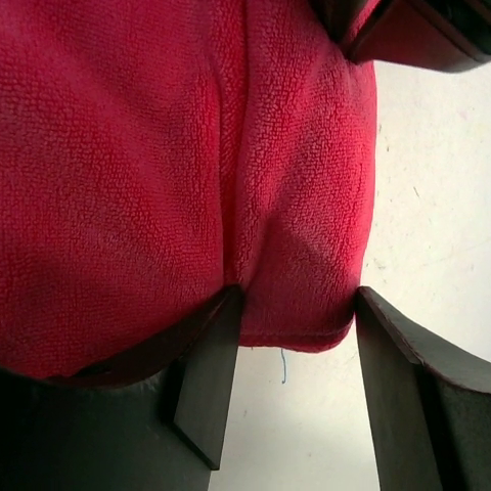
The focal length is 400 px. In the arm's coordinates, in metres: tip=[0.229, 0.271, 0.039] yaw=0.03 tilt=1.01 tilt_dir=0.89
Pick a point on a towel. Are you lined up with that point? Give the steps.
Towel: at (169, 150)
Where the gripper would land if lowered straight down: (298, 300)
Error right in the picture ≈ -0.042 m
Error up in the picture ≈ 0.052 m
Picture right, in the arm's axes = (cos(yaw), sin(yaw)) = (cos(0.03), sin(0.03)) = (1.000, 0.030)
Picture up, in the arm's axes = (-sin(yaw), cos(yaw)) = (-0.030, 1.000)
Move = error right × picture right + error up × picture up = -0.042 × (1.000, 0.030) + 0.052 × (-0.030, 1.000) = (-0.044, 0.051) m
New position = tip + move = (0.229, 0.271) + (-0.044, 0.051) = (0.185, 0.322) m
Length of the move = √((-0.044)² + 0.051²) = 0.067 m
Lined up (within 0.02 m)? 0.067 ≥ 0.02, so no
